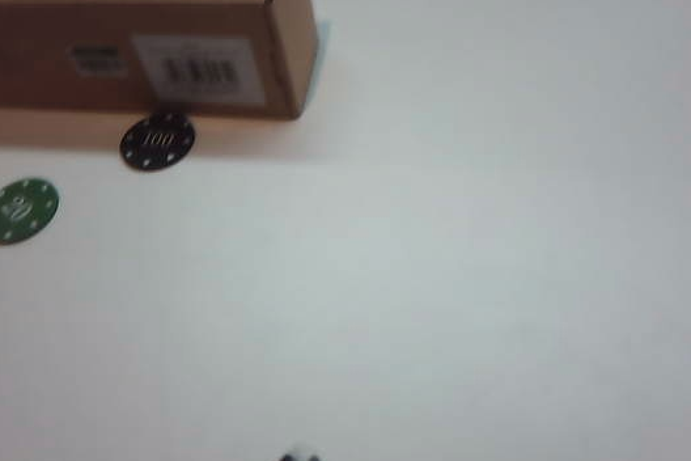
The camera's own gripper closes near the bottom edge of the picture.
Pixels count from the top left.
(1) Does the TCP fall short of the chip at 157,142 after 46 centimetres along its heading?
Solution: no
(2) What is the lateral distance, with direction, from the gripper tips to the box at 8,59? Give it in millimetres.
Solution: left: 177 millimetres
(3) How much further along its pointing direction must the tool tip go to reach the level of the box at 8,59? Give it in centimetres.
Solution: 24.5 centimetres
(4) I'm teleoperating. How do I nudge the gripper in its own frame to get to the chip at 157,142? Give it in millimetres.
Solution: left: 99 millimetres; down: 44 millimetres; forward: 225 millimetres
